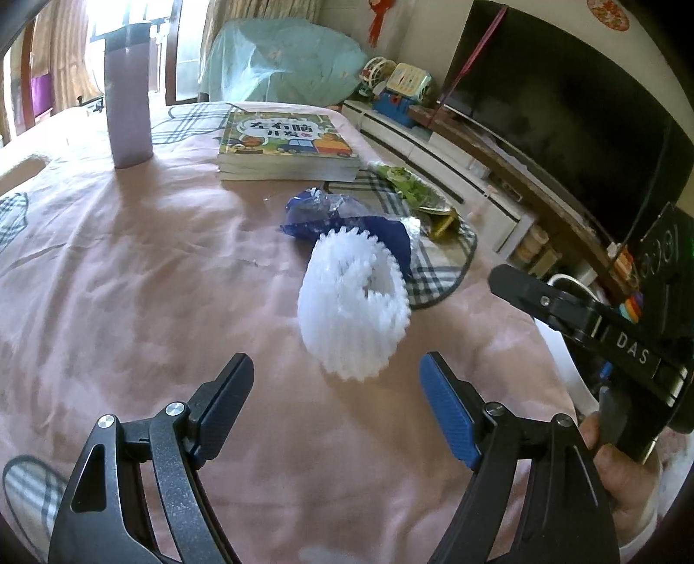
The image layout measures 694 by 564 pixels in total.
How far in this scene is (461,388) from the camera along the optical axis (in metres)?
0.083

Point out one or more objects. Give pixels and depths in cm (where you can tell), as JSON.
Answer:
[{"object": "pink cloth-covered desk", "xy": [152, 269], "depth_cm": 16.6}, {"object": "white ribbed foam fruit net", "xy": [354, 304]}]

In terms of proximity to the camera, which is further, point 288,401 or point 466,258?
point 466,258

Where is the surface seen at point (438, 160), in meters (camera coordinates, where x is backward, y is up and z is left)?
(-1.017, 0.544, -0.455)

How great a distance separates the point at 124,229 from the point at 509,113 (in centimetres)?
135.5

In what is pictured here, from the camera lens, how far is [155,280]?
0.528 ft

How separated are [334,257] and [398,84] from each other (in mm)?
1455

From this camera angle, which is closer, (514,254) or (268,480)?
(268,480)

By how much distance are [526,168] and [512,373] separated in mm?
1050

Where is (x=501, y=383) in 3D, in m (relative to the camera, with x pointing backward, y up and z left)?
(-0.170, -0.078, -0.132)

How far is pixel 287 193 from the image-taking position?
9.95 inches

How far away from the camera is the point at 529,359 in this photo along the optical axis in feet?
0.600

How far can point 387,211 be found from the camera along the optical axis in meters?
0.271

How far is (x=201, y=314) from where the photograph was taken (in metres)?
0.156

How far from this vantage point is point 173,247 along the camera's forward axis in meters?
0.182

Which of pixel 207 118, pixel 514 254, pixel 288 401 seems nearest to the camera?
pixel 288 401

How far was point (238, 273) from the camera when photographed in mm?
181

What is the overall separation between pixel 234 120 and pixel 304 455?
38.2 cm
